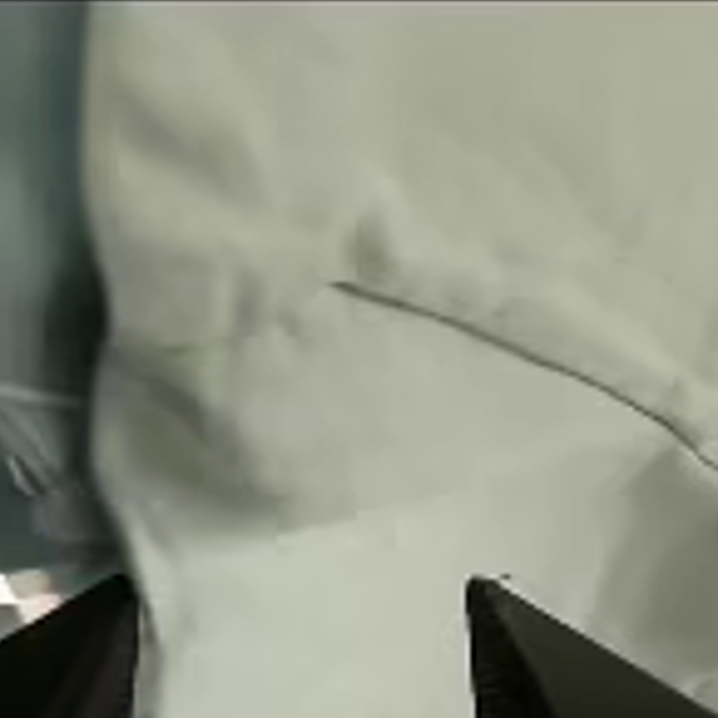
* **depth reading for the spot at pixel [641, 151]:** 0.227 metres.
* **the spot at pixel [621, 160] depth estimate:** 0.225 metres.
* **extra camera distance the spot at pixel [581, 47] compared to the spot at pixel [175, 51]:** 0.053 metres.
